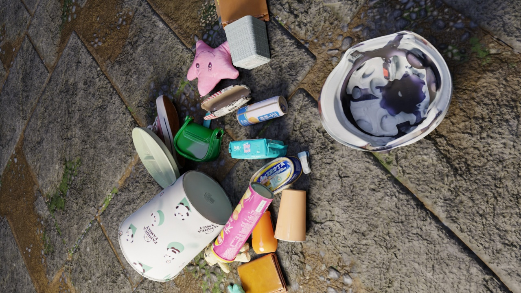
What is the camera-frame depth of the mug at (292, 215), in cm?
93.0
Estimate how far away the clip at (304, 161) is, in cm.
94.2
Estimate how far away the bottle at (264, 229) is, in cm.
98.5
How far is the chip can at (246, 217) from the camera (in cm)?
95.0
